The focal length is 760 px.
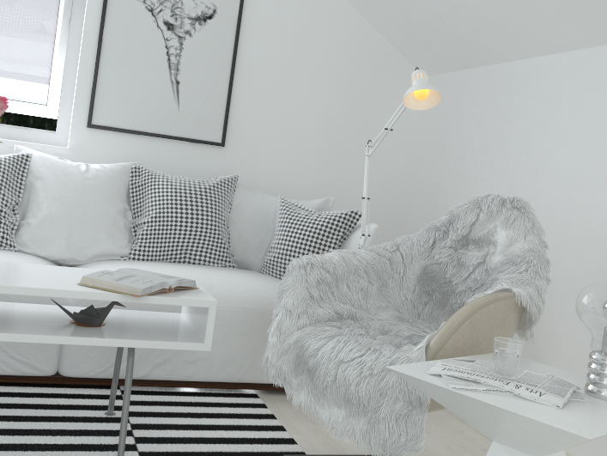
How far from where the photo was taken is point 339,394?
2220 mm

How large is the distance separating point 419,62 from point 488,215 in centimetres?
190

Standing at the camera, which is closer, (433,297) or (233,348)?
(433,297)

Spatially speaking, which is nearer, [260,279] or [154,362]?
[154,362]

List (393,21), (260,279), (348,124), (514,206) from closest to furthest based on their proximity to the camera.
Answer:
1. (514,206)
2. (260,279)
3. (393,21)
4. (348,124)

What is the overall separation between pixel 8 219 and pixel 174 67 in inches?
48.0

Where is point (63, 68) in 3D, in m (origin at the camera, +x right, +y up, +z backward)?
(-1.32, 0.88, -4.21)

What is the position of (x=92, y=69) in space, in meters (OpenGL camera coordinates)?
(-1.08, 0.81, -3.91)

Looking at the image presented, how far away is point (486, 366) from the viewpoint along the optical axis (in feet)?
6.11

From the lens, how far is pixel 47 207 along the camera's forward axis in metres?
3.39

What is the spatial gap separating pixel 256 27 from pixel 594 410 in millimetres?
3045

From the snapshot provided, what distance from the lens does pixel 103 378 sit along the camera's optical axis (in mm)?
3033

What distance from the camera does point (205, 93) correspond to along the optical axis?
4.09 meters

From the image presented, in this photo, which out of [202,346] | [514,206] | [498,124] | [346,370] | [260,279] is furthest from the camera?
[498,124]

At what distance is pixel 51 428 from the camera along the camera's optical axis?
2580mm

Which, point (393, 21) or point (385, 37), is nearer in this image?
point (393, 21)

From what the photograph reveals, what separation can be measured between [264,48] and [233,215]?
1033 mm

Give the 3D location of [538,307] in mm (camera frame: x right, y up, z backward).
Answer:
(711, -241, -2292)

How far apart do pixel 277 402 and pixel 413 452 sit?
1.18m

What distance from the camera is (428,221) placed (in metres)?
4.27

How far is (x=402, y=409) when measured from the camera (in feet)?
6.75

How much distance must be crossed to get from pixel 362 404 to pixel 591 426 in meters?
0.76

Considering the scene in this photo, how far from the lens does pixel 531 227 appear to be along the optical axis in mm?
2590
